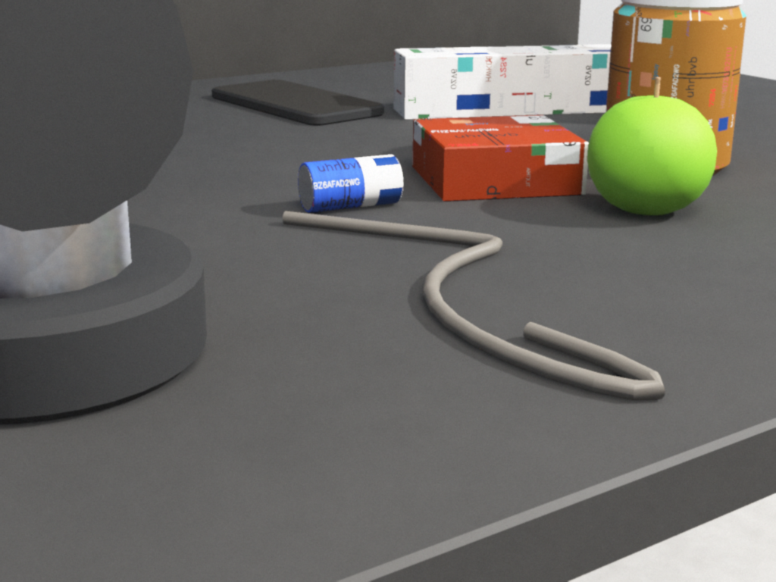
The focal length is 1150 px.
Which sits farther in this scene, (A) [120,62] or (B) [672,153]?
(B) [672,153]

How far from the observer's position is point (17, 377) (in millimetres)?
360

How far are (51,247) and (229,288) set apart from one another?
123mm

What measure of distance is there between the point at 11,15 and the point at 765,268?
1.130ft

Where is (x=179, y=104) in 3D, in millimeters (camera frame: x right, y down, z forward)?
(-67, -60, 367)

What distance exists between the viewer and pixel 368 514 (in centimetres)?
31.9

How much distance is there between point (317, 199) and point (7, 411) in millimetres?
256

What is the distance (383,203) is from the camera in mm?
611

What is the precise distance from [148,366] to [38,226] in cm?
6.0

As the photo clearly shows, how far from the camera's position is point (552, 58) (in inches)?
32.87

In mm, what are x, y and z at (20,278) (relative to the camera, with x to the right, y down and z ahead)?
(-120, -4, 376)

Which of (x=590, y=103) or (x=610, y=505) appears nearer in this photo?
(x=610, y=505)

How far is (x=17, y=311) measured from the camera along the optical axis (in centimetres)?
36.6

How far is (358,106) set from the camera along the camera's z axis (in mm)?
832

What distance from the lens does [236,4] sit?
3.235 ft

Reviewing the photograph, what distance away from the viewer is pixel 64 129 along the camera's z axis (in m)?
0.352

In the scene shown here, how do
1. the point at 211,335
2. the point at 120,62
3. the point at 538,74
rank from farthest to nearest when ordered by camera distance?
the point at 538,74
the point at 211,335
the point at 120,62
